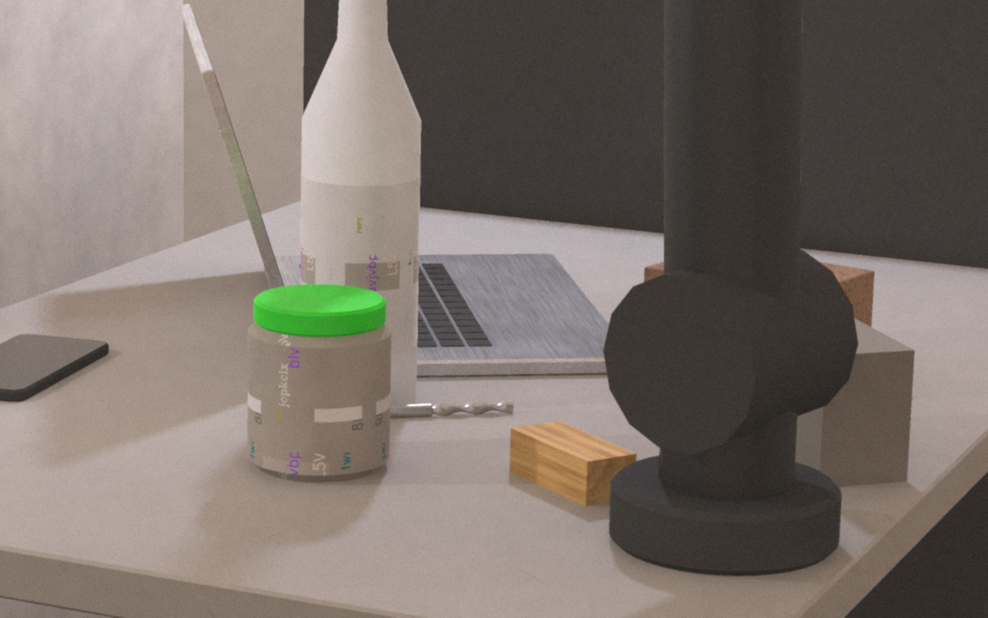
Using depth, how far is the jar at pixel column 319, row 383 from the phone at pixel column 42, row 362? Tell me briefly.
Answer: Around 0.32 meters, point to point.
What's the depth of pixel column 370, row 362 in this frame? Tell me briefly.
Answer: Depth: 1.68 meters.
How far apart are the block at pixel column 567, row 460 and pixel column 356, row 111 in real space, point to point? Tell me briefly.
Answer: Roughly 0.28 meters.
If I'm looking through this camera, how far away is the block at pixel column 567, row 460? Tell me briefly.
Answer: Maybe 1.66 meters.
